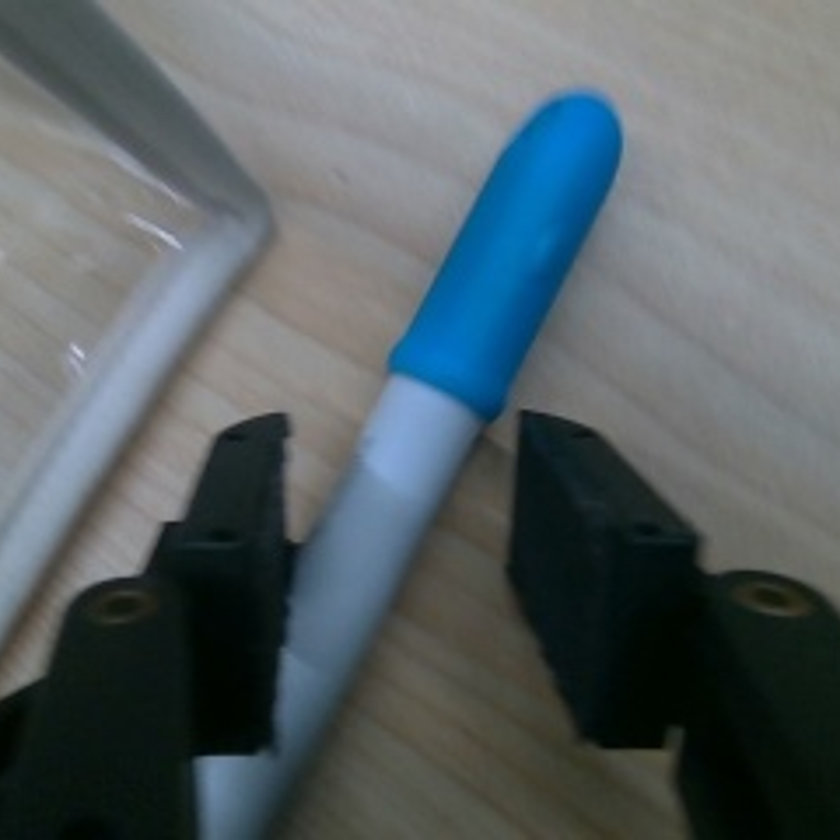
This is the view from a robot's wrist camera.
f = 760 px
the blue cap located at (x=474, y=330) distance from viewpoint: 10 cm
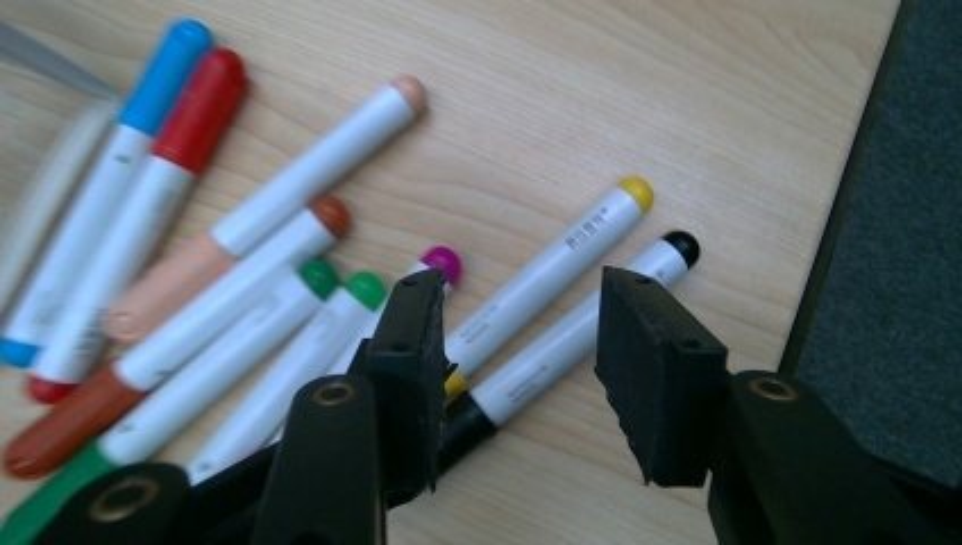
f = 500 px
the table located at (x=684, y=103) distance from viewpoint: 18 cm
